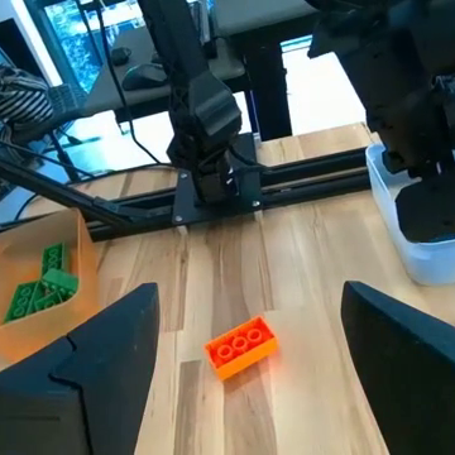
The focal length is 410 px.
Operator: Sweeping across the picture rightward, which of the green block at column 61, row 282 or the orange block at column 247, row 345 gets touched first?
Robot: the green block
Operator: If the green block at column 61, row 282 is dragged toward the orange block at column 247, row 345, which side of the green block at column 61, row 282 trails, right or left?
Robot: left
